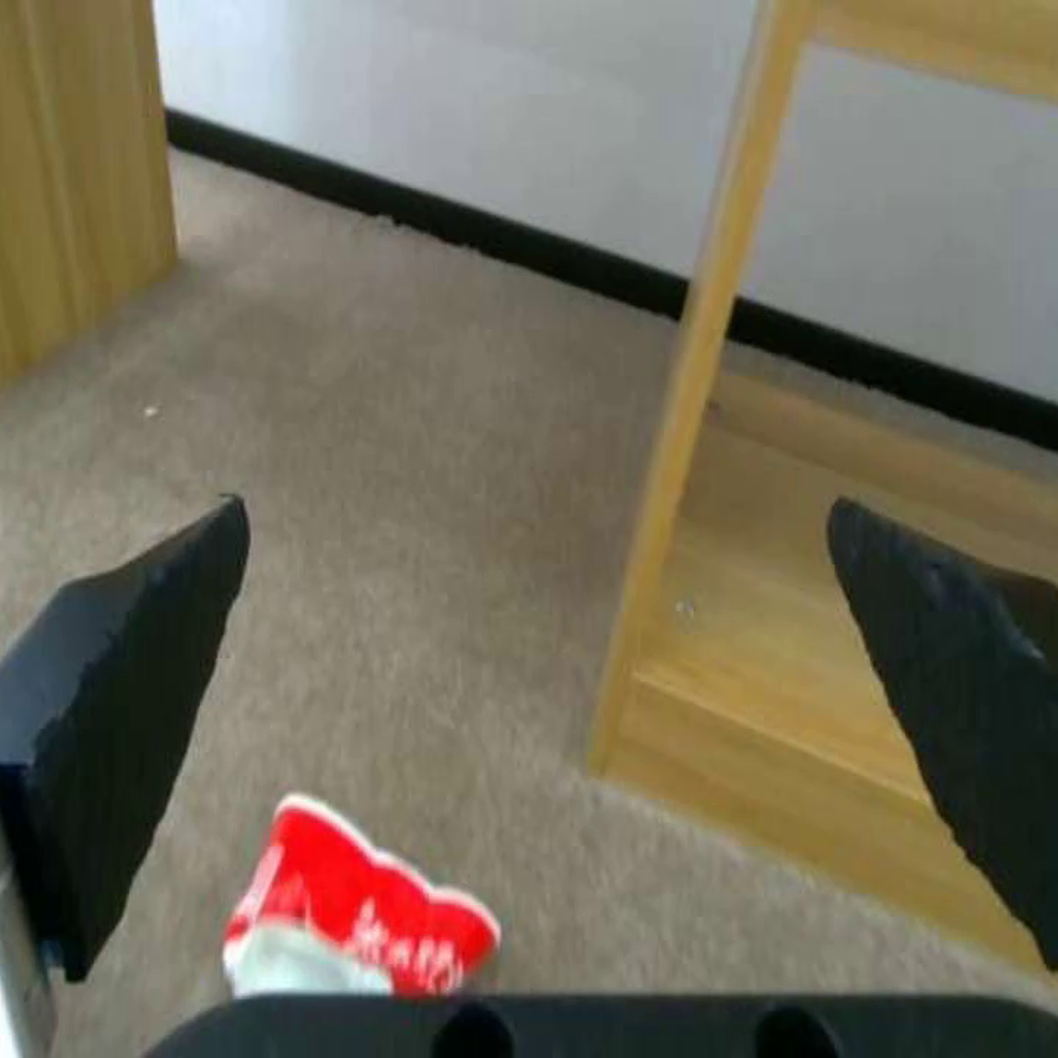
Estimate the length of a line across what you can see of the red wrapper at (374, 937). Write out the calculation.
Physical size ≈ 13.7 cm
Edge pixels: (250, 884), (464, 976)
Apparent size = sqrt((464 - 250)^2 + (976 - 884)^2) = 233 px
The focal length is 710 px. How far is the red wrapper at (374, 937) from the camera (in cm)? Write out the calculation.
Depth = focal length * physical size / apparent size = 710 * 13.7 / 233 = 41.7 cm
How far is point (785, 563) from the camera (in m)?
0.587
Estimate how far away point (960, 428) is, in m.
0.943
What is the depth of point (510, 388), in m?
0.869
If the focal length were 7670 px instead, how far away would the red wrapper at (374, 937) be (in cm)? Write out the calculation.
Depth = focal length * physical size / apparent size = 7670 * 13.7 / 233 = 451.0 cm
